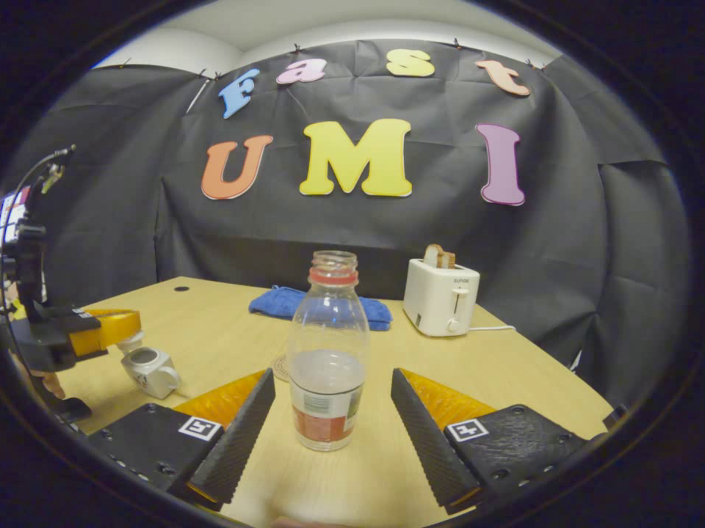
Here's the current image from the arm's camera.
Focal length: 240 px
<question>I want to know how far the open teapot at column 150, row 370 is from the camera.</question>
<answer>Around 164 mm</answer>
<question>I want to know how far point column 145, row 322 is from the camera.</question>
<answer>Around 389 mm</answer>
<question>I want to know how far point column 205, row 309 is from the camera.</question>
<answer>Around 530 mm</answer>
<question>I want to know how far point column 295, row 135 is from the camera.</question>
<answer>Around 706 mm</answer>
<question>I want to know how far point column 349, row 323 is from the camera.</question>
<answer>Around 140 mm</answer>
